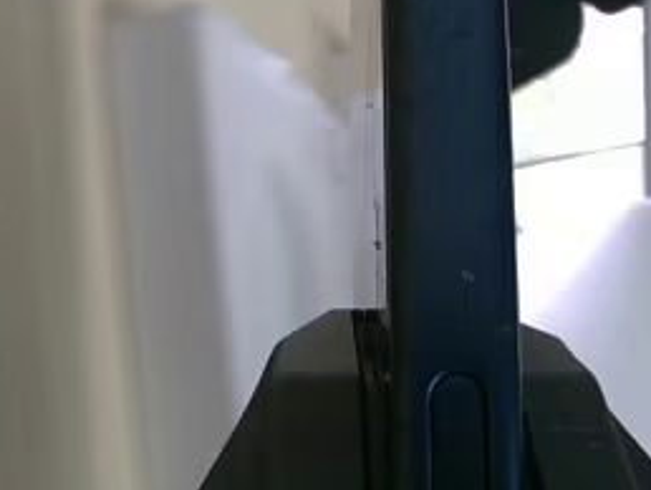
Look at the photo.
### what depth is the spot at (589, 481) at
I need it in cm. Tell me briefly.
About 6.8 cm.

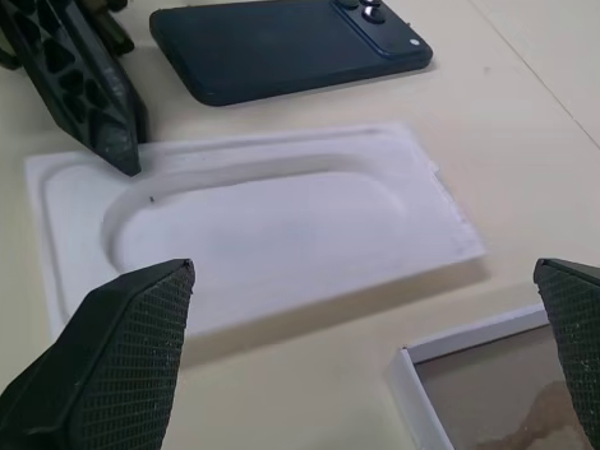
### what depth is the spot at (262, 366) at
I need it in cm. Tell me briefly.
About 17.2 cm.

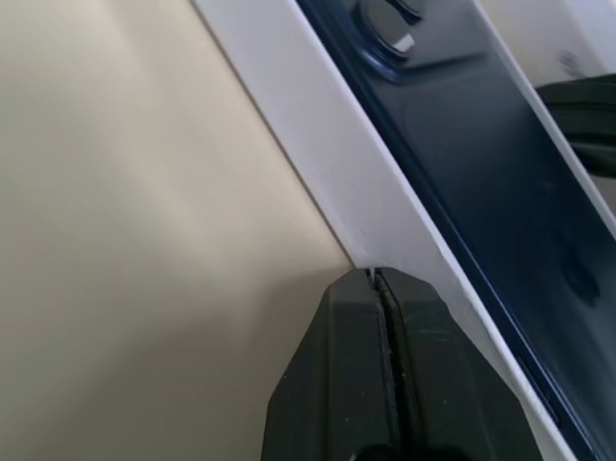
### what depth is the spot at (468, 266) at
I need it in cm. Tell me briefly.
About 9.5 cm.

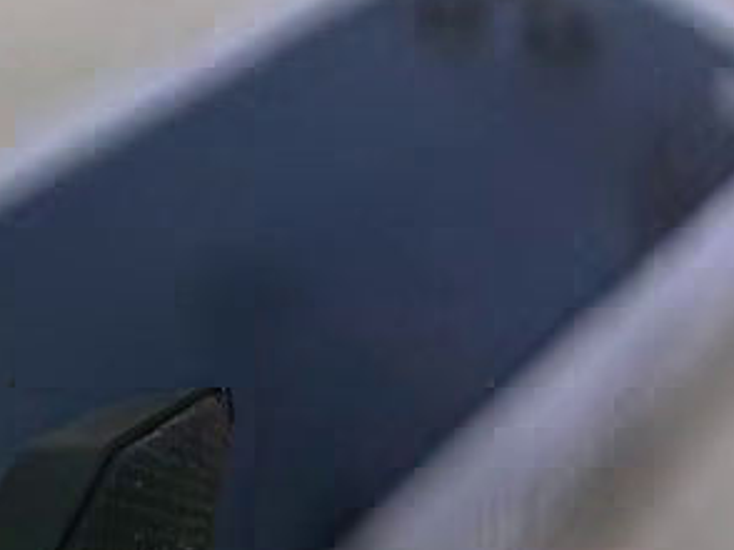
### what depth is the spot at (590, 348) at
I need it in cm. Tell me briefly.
About 14.6 cm.

